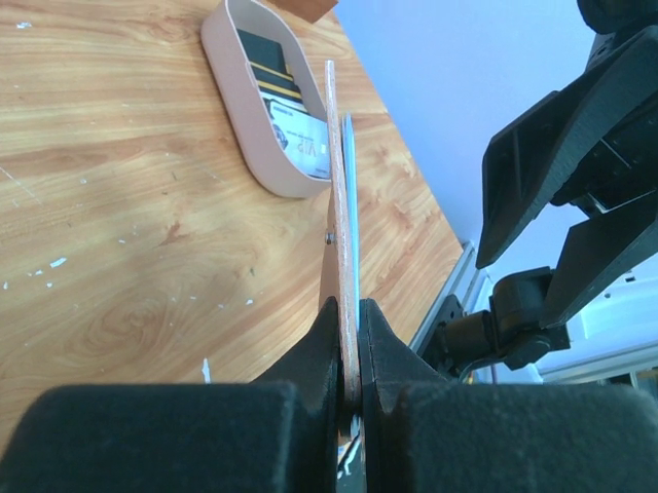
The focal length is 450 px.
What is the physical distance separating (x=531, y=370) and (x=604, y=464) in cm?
83.5

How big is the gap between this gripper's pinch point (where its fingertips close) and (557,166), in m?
0.121

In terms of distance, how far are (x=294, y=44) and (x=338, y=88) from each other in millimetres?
155

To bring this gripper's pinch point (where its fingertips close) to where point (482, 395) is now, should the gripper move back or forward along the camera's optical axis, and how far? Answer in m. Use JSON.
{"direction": "back", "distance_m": 0.115}

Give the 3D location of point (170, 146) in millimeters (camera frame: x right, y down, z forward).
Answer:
(-114, -72, 327)

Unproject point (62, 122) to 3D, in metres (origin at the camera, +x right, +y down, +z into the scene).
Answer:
(-0.156, -0.073, 0.269)

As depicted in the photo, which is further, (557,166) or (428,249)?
(428,249)

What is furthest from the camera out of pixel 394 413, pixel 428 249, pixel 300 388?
pixel 428 249

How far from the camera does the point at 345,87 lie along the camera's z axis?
62.3 centimetres

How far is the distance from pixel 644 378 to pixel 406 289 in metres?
5.093

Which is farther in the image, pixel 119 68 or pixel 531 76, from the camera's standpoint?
pixel 531 76

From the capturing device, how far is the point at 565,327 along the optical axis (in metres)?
0.424

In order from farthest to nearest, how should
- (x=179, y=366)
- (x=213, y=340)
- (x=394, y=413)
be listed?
(x=213, y=340) > (x=179, y=366) > (x=394, y=413)

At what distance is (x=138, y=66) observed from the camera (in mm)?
334

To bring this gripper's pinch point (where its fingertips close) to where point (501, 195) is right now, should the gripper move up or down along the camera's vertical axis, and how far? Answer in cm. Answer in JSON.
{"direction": "up", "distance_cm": 4.7}

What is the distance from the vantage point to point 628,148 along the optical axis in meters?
0.211

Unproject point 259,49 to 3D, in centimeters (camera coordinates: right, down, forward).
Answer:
(-6.5, -18.6, 42.5)

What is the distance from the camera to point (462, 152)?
73.7 cm

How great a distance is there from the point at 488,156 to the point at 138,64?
261mm

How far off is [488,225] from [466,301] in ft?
1.498

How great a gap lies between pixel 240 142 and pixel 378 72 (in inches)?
17.87

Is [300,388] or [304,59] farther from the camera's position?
[304,59]

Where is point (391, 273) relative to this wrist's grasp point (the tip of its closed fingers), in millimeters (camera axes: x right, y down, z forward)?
(63, 11, 357)

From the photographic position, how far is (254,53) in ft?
1.367

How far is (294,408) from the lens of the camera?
0.039 metres

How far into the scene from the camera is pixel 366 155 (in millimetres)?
586

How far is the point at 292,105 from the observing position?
1.409 feet
